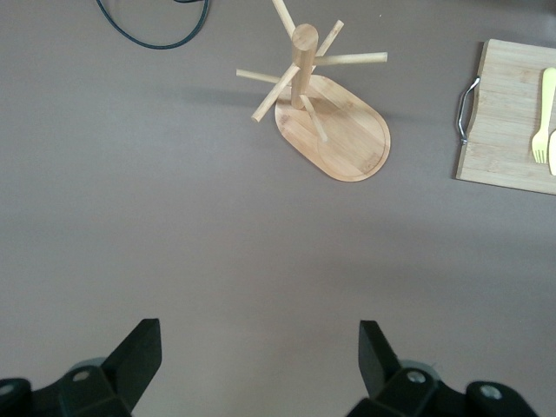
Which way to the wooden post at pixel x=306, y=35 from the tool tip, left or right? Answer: Right
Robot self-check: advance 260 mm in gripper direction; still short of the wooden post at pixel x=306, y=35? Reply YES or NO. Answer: NO
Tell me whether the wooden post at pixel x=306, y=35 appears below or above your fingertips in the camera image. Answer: Above
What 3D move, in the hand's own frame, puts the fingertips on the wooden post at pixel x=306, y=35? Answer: 34 mm to the right; 212 mm up; 165 mm forward
